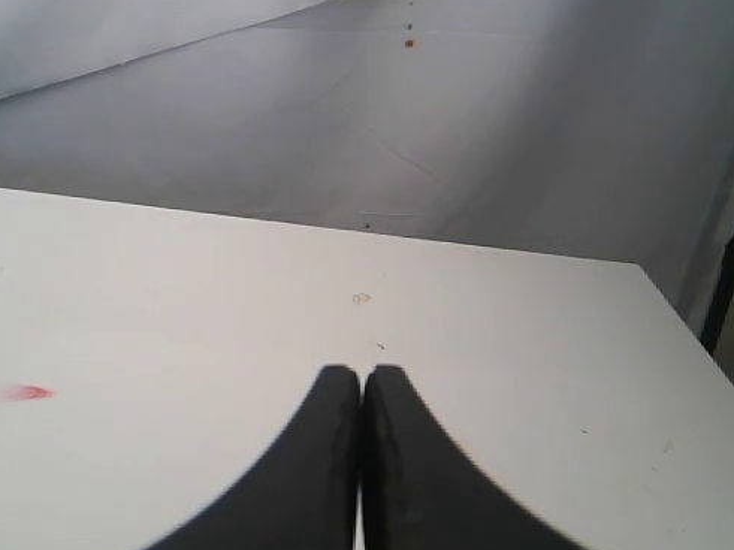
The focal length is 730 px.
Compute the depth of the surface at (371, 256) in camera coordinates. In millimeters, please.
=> 681 millimeters
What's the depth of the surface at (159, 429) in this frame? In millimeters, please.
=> 433 millimeters
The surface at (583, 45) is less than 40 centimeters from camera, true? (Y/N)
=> N
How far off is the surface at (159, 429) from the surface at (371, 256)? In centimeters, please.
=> 29.8 centimeters
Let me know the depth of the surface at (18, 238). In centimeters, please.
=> 61.0 centimeters
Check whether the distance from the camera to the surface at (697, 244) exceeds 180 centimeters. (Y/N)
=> N
